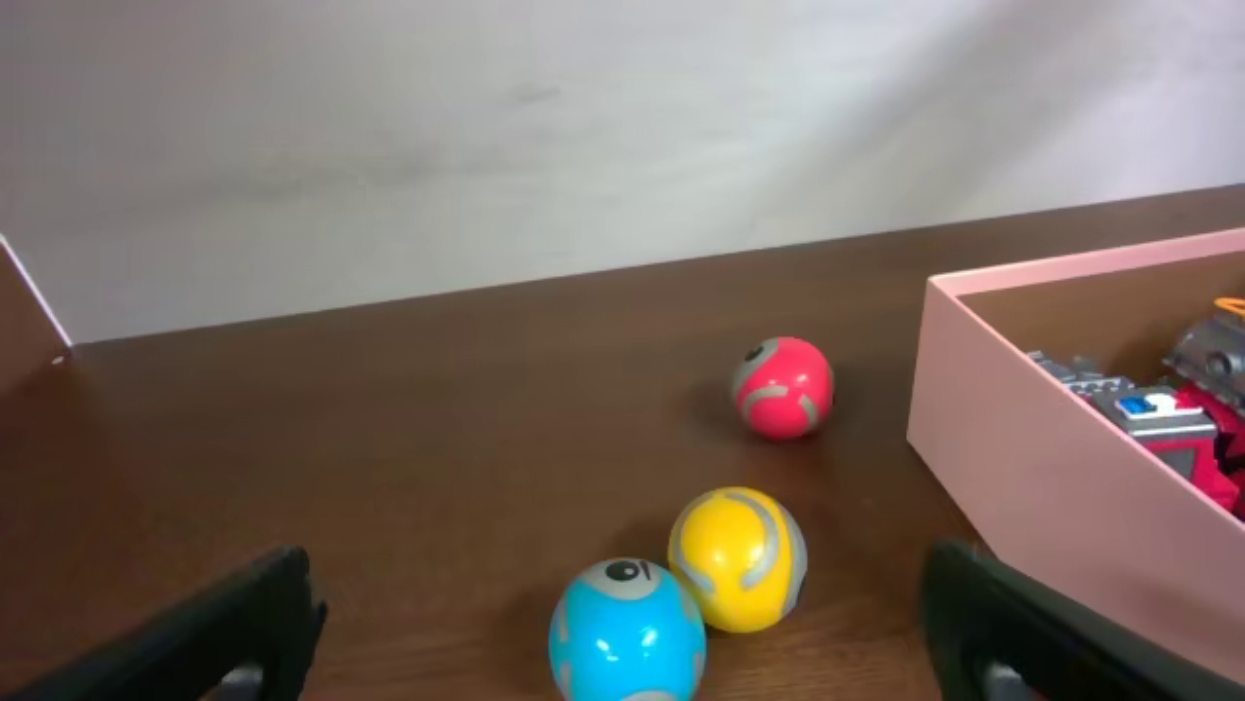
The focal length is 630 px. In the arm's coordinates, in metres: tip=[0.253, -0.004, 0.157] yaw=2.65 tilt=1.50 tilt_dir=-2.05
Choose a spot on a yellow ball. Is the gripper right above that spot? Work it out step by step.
Yellow ball: pixel (736, 538)
Where the gripper would land: below the picture
Offset right in the picture ~ 0.030 m
Offset up in the picture ~ 0.114 m
Picture right, in the arm's axes = (cos(yaw), sin(yaw)) = (cos(2.65), sin(2.65)) = (-0.882, 0.472)
Picture up, in the arm's axes = (-sin(yaw), cos(yaw)) = (-0.472, -0.882)
Move = offset right * picture right + offset up * picture up = 0.030 * (-0.882, 0.472) + 0.114 * (-0.472, -0.882) = (-0.080, -0.086) m
Goal = tip + move = (0.253, -0.004) + (-0.080, -0.086) = (0.173, -0.090) m
Length of the move = sqrt((-0.080)**2 + (-0.086)**2) = 0.117 m
Lined up (within 0.02 m)? 0.117 >= 0.02, so no
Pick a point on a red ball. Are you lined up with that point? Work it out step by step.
Red ball: pixel (784, 376)
Where the gripper would land: below the picture
Offset right in the picture ~ 0.073 m
Offset up in the picture ~ 0.230 m
Picture right, in the arm's axes = (cos(yaw), sin(yaw)) = (cos(2.65), sin(2.65)) = (-0.882, 0.472)
Picture up, in the arm's axes = (-sin(yaw), cos(yaw)) = (-0.472, -0.882)
Move = offset right * picture right + offset up * picture up = 0.073 * (-0.882, 0.472) + 0.230 * (-0.472, -0.882) = (-0.173, -0.168) m
Goal = tip + move = (0.253, -0.004) + (-0.173, -0.168) = (0.080, -0.172) m
Length of the move = sqrt((-0.173)**2 + (-0.168)**2) = 0.241 m
Lined up (within 0.02 m)? 0.241 >= 0.02, so no
